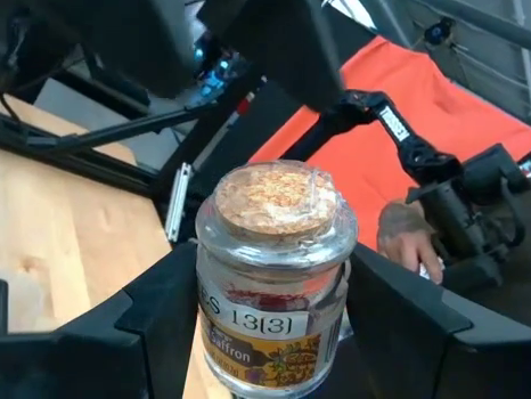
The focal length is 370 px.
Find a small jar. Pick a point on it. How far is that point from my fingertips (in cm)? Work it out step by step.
Where the fingertips would meet: pixel (267, 262), depth: about 11.0 cm
Small jar: pixel (277, 221), depth: about 7.8 cm
Forward = object depth - fingertip depth = 7.8 - 11.0 = -3.2 cm
Right of the fingertips: about -0.1 cm
Down from the fingertips: about -1.4 cm
Distance = sqrt(forward^2 + right^2 + down^2) = sqrt((-3.2)^2 + (-0.1)^2 + (-1.4)^2) = 3.5 cm
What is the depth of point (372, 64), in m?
1.745
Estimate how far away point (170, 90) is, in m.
0.066
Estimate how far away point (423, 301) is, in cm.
6.7
